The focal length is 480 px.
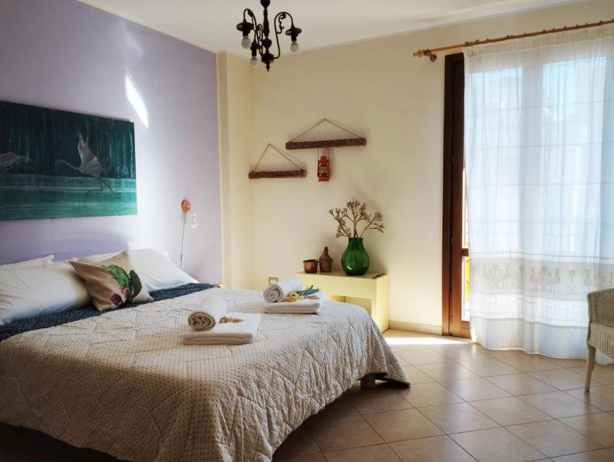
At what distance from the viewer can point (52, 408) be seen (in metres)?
2.09

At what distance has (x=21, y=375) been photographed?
7.18 feet

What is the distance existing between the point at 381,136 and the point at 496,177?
108cm

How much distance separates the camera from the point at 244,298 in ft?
10.2

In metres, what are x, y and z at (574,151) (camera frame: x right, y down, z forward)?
(1.90, -0.57, 3.37)

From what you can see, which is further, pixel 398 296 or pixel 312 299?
pixel 398 296

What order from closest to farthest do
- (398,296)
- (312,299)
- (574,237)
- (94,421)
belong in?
(94,421), (312,299), (574,237), (398,296)

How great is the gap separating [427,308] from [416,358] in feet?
2.34

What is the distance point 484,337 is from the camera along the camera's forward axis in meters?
3.75

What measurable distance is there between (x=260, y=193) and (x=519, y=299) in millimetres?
2628

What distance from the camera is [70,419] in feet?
6.66

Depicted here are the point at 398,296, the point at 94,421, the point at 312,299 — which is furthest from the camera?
the point at 398,296

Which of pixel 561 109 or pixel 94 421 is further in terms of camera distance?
pixel 561 109

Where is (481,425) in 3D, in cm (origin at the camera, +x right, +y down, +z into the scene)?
(92, 103, 252)

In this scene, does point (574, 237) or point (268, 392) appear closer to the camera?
point (268, 392)

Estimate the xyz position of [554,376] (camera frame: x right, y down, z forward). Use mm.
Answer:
(1657, 973, 3182)

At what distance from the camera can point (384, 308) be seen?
4242 millimetres

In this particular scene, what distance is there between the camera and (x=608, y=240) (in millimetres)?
3293

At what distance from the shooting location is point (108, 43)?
11.5 feet

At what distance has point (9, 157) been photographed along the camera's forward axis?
2.91 m

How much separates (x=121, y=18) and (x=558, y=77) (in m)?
3.26

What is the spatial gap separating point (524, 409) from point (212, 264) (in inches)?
114

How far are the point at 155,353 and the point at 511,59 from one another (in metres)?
3.21
